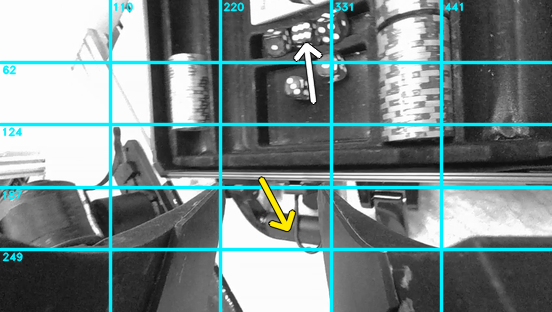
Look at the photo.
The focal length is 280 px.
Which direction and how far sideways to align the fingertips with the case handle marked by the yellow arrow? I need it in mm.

Right 11 millimetres

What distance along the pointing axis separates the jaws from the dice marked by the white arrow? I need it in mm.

122 millimetres

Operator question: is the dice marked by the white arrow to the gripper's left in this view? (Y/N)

N

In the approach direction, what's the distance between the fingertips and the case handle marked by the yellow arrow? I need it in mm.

22 millimetres

